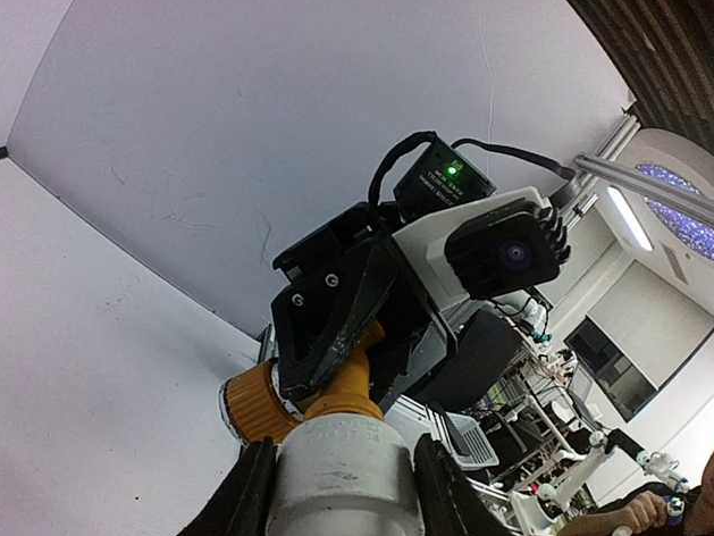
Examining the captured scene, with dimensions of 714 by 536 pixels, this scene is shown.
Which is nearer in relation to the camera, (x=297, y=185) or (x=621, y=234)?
(x=297, y=185)

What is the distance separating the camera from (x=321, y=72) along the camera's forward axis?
609 millimetres

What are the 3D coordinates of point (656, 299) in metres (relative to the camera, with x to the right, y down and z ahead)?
(4.119, 0.450, 4.210)

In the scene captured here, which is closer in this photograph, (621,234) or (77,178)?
(77,178)

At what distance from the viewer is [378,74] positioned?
0.617 meters

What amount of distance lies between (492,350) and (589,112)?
42.53 inches

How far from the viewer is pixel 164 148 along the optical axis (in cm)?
63.9

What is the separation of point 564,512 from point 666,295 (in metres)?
4.930

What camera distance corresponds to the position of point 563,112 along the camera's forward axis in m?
0.662

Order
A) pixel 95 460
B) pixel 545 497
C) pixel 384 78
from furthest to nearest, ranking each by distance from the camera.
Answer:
1. pixel 545 497
2. pixel 384 78
3. pixel 95 460

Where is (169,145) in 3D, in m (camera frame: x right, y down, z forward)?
(-0.349, -0.227, 0.639)

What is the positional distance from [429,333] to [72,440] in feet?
1.473

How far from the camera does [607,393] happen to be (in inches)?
166.06

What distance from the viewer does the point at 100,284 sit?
568 millimetres

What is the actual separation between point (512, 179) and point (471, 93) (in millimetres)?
192

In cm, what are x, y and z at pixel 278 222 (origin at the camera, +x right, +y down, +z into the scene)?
(-14.9, -8.7, 72.3)

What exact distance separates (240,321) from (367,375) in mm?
689

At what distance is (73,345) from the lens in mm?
445

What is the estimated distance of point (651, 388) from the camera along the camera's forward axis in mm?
3738

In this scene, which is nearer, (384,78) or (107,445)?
(107,445)

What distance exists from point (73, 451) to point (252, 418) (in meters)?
0.379

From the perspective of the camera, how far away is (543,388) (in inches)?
100.60

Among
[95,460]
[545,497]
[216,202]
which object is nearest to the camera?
[95,460]
